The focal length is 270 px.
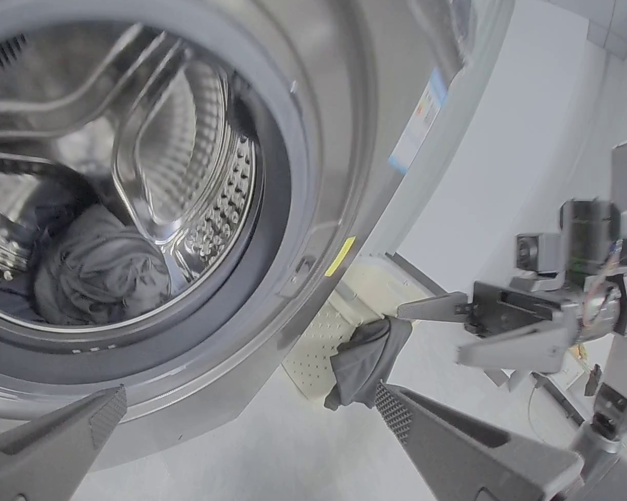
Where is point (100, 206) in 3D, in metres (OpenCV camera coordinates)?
(-0.325, -0.072, 0.324)

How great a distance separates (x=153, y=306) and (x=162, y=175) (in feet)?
0.787

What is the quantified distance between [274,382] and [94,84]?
782 mm

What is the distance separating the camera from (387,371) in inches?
22.65

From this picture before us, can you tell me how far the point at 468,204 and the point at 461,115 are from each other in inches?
27.75

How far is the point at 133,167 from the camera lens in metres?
0.344

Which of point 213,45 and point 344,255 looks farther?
point 344,255

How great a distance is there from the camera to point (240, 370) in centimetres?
35.2

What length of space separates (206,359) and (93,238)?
0.730 ft

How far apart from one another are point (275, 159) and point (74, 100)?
0.989ft

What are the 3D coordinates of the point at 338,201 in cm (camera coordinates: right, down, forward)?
(2.5, -4.9, 26.9)

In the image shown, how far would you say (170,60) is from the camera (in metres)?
0.297

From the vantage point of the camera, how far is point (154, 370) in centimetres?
22.8

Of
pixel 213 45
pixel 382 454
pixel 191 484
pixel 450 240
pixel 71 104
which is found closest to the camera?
pixel 213 45

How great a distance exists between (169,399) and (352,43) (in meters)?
0.407

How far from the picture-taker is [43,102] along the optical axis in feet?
0.648

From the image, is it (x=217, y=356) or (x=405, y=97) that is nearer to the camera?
(x=405, y=97)

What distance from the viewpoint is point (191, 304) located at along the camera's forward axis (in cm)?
28.9

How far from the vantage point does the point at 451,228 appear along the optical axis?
7.327 feet

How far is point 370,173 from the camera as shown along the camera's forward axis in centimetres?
27.2

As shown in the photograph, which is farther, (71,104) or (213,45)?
(71,104)

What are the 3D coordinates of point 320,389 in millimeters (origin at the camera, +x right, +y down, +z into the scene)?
(31, 379, 690)

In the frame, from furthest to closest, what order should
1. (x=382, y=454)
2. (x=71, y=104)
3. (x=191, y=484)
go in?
(x=382, y=454)
(x=191, y=484)
(x=71, y=104)
